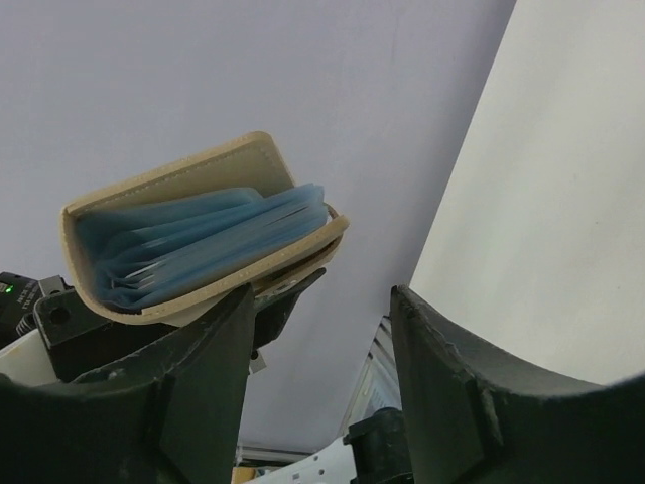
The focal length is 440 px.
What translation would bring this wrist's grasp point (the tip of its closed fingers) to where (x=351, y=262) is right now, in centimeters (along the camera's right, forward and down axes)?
(4.8, 57.3, 1.7)

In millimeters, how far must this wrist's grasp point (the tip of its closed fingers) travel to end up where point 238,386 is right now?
43

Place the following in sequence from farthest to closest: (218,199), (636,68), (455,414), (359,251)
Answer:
1. (359,251)
2. (636,68)
3. (218,199)
4. (455,414)

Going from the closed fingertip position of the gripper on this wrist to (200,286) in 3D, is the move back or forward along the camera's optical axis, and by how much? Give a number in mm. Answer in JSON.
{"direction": "back", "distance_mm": 33}

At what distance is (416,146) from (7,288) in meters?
0.579

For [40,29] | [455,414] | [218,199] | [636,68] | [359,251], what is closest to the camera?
[455,414]

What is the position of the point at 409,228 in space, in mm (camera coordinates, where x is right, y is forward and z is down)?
(146, 731, -23)

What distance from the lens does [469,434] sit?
0.068 metres

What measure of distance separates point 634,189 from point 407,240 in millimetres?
375

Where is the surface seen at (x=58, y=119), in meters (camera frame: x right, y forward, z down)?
(-0.340, 0.561, -0.158)

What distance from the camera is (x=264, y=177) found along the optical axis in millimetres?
123

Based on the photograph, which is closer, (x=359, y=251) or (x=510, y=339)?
(x=510, y=339)

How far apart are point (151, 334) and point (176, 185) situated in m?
0.107

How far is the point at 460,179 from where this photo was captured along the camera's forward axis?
650 mm

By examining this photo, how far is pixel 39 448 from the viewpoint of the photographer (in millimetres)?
44

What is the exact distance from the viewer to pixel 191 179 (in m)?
0.116

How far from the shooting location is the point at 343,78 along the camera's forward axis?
2.083 ft

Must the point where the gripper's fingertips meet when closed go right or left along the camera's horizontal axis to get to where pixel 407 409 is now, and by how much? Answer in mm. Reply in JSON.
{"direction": "right", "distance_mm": 24}

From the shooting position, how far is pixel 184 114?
0.596 metres

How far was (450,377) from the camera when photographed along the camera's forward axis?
0.253 feet

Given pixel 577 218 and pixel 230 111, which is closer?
pixel 577 218

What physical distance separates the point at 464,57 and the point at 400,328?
0.655 m

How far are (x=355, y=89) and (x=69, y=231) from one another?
1.925ft

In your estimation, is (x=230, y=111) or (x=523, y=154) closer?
(x=523, y=154)

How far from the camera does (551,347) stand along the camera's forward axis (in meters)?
0.432

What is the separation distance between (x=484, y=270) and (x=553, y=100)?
219 mm

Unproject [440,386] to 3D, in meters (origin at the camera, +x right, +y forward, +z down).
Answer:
(0.023, 0.084, 0.028)
